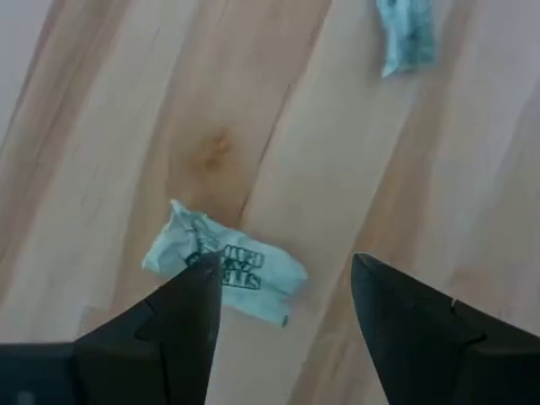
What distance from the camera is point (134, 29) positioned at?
0.122 m

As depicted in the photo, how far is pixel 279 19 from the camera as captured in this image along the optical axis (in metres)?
0.130

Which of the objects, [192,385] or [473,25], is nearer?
[192,385]

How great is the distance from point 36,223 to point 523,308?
20.5 cm

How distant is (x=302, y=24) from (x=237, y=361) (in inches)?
5.16

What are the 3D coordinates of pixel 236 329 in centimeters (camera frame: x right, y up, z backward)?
(-1.3, -5.0, -14.2)

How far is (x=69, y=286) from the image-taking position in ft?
0.424

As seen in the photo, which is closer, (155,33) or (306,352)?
(155,33)

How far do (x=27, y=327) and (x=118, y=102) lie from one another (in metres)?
0.089

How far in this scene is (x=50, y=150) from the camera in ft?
0.400

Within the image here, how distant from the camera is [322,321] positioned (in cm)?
14.9

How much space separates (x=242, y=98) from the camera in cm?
13.1

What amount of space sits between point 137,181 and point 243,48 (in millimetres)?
60

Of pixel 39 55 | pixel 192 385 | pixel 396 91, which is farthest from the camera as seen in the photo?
pixel 396 91

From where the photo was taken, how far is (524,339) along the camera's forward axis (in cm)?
6.1

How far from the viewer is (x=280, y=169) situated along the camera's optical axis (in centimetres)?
13.7

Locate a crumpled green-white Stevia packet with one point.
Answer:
(225, 267)

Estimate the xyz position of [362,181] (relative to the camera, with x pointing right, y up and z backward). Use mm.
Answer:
(36, 8, -144)
